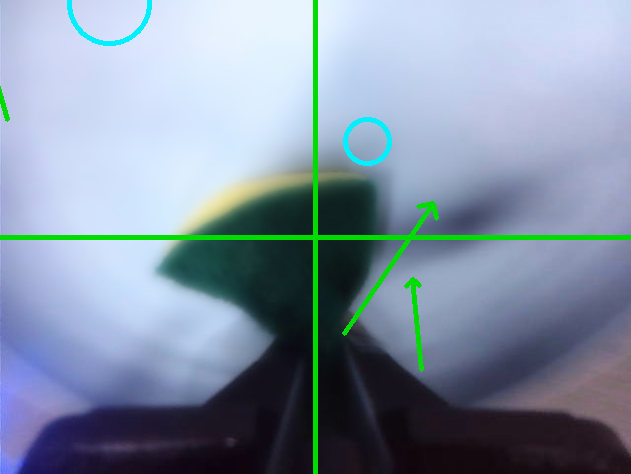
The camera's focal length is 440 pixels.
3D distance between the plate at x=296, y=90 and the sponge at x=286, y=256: 2.0 inches
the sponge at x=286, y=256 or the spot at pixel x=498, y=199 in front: the sponge at x=286, y=256
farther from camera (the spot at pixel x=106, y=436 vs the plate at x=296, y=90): the plate at x=296, y=90
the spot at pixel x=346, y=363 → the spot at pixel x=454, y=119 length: 3.2 inches
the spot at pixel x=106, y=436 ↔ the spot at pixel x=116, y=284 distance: 4.3 inches
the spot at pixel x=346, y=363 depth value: 3.9 inches
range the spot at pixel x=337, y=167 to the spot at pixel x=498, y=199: 2.1 inches
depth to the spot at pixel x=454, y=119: 5.3 inches
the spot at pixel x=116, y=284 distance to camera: 6.0 inches
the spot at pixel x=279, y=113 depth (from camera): 5.2 inches
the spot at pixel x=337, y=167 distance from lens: 5.5 inches
